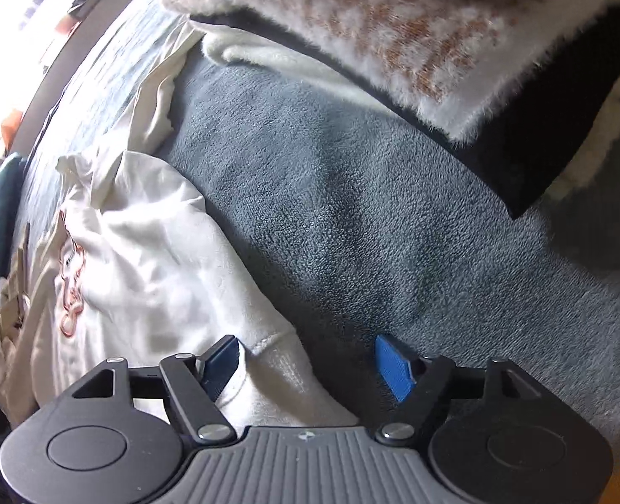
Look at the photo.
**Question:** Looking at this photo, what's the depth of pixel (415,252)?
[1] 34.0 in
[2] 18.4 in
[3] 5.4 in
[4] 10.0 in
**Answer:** 3

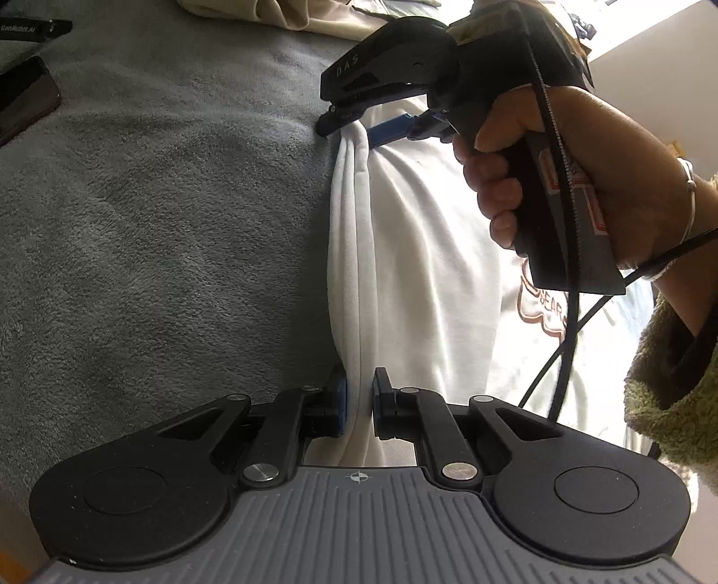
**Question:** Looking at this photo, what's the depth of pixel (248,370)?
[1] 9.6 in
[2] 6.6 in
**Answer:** 2

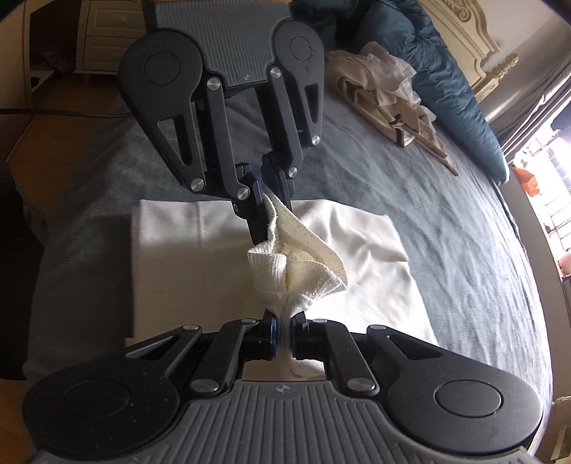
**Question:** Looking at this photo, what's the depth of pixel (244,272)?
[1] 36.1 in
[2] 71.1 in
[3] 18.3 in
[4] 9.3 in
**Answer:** 4

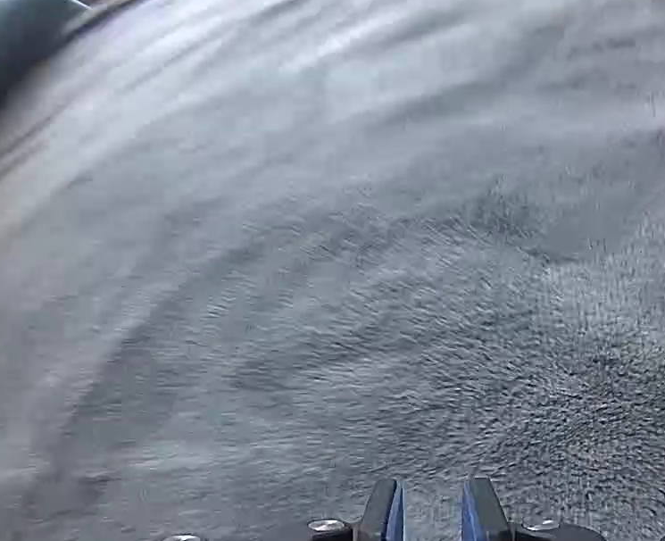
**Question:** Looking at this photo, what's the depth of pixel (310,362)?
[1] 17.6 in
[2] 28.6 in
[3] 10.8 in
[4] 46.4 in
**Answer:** 3

